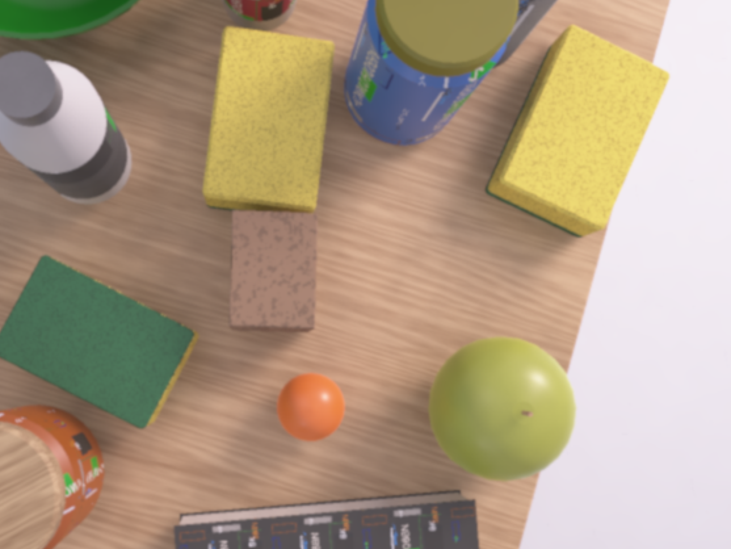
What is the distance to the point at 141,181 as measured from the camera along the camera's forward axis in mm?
467

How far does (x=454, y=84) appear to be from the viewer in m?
0.39

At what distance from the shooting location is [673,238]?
1201 millimetres

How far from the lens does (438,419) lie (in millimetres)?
427

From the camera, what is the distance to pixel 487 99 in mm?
504

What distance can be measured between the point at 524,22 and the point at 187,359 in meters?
0.27

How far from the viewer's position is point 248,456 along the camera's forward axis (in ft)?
1.50

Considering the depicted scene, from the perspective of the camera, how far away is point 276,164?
1.459 feet

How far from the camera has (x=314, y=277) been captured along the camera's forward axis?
16.15 inches

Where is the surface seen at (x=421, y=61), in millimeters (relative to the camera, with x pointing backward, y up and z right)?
(-367, 100, 26)

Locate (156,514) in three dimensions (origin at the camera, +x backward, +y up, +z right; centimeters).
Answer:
(-44.7, -14.5, -12.7)
